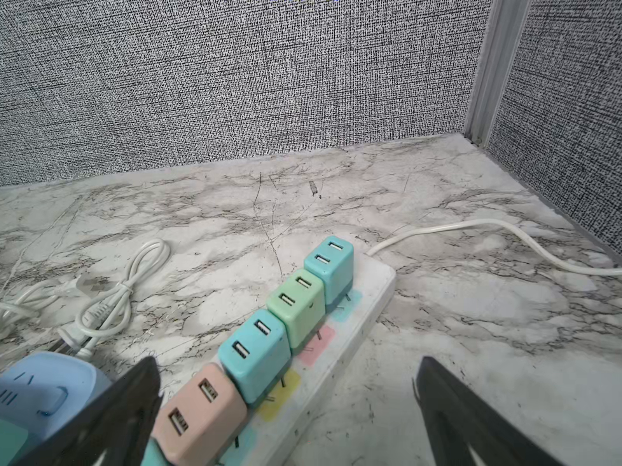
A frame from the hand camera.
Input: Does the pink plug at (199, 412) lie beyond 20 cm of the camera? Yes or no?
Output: no
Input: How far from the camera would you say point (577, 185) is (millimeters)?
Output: 395 mm
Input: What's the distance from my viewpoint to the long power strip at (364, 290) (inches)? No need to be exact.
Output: 9 in
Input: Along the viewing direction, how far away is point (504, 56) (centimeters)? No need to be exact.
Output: 48 cm
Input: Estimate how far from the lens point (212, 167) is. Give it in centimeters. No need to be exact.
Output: 55 cm
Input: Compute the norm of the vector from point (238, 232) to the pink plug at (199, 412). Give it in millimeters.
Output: 261 mm
